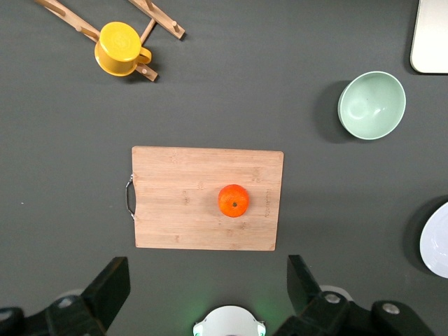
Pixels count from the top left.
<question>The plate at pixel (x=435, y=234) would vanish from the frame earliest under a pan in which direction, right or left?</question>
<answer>left</answer>
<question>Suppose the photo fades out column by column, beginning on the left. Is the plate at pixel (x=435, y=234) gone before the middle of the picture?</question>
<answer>no</answer>
